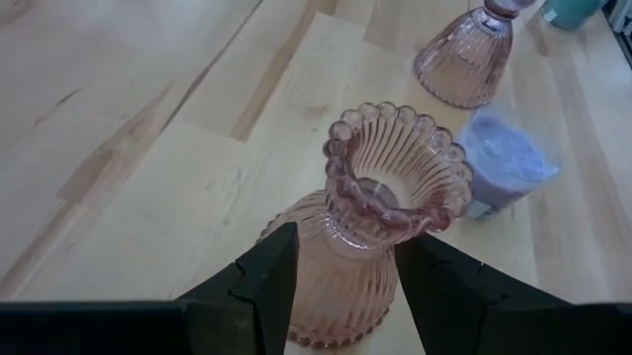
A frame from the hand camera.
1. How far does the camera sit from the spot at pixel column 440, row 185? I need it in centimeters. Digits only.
8.4
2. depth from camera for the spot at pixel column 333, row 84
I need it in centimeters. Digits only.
21.9
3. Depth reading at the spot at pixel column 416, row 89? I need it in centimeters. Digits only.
23.6
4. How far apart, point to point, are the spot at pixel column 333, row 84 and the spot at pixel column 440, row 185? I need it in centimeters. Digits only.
15.2
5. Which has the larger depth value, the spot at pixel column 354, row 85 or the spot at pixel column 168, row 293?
spot at pixel column 354, row 85
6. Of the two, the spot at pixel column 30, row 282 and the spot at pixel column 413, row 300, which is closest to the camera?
spot at pixel column 413, row 300
